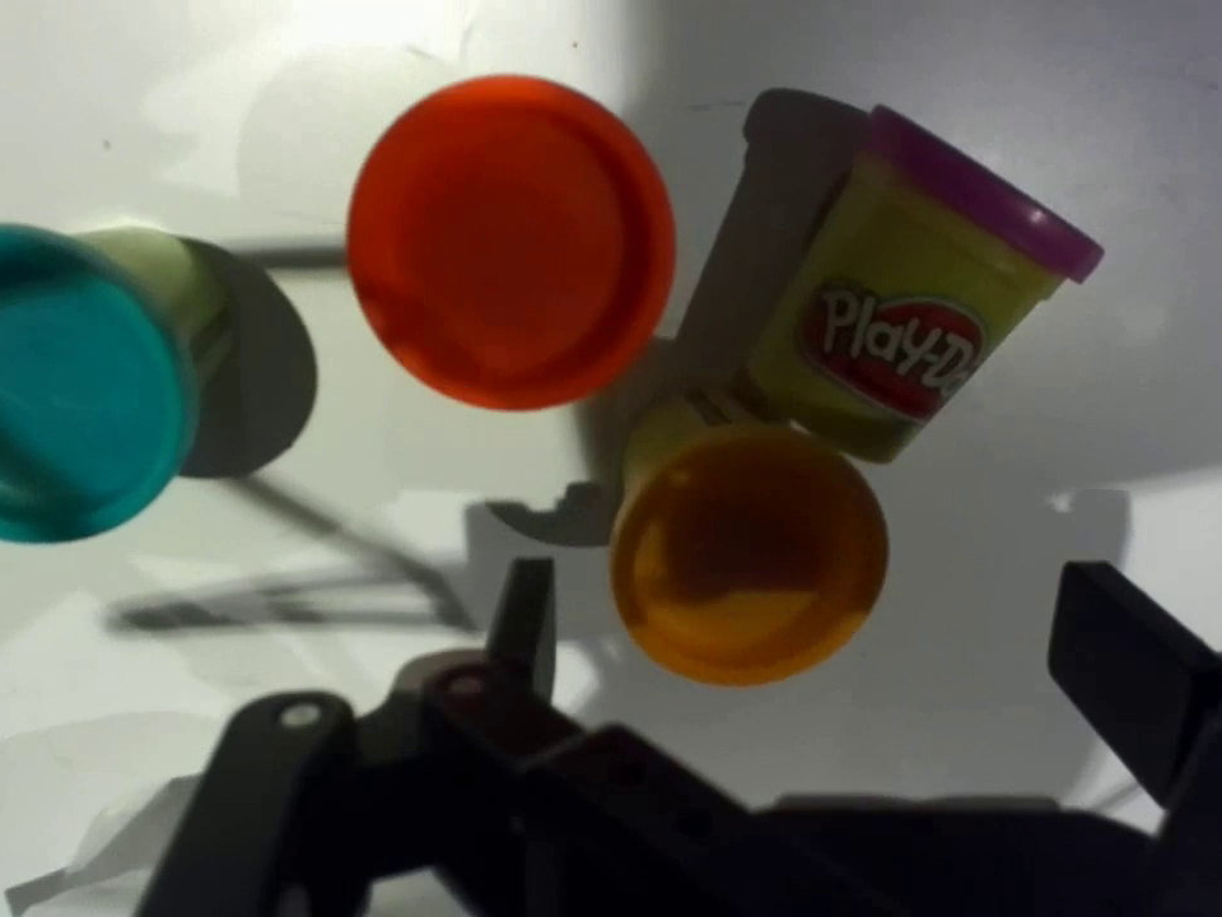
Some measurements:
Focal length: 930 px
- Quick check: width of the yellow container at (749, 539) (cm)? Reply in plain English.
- 5.2 centimeters, roughly.
